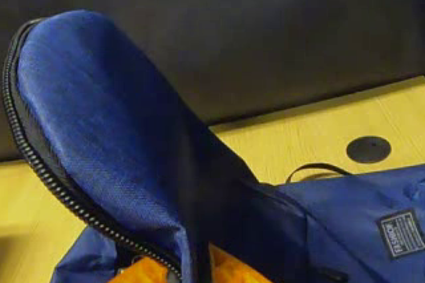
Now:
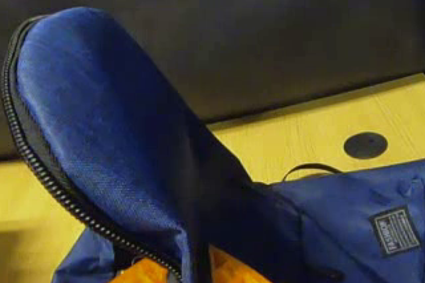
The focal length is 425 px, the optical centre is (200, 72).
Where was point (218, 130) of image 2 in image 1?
[220, 132]
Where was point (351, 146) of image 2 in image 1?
[354, 150]
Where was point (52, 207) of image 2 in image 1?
[47, 209]
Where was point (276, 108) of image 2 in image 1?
[278, 110]
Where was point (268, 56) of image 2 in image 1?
[269, 57]
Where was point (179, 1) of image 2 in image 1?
[179, 0]
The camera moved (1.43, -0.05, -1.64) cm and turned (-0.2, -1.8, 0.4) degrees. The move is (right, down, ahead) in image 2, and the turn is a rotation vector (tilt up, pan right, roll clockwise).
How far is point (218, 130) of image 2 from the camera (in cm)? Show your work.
Match in image 1: (220, 132)
Lens distortion: too large to triangulate
Depth by eye ≈ 58.9 cm
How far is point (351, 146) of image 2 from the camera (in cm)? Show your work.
Match in image 1: (354, 150)
Lens distortion: too large to triangulate
Depth by eye ≈ 48.5 cm
